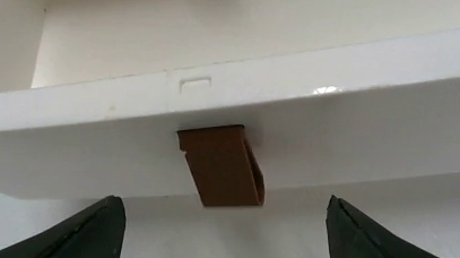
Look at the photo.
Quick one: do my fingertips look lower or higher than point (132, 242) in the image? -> Higher
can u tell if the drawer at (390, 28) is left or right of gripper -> right
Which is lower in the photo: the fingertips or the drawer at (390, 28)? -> The fingertips
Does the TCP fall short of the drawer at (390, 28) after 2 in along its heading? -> Yes
